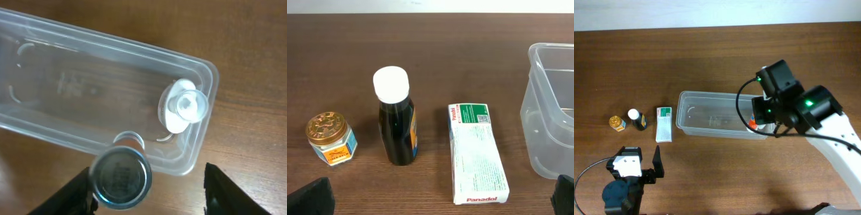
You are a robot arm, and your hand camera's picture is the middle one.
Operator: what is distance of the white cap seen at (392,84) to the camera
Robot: Around 19.6cm
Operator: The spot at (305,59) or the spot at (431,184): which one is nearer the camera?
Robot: The spot at (431,184)
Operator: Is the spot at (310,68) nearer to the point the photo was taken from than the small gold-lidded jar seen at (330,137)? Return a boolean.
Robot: False
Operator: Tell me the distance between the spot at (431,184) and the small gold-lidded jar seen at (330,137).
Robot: Around 11.5cm
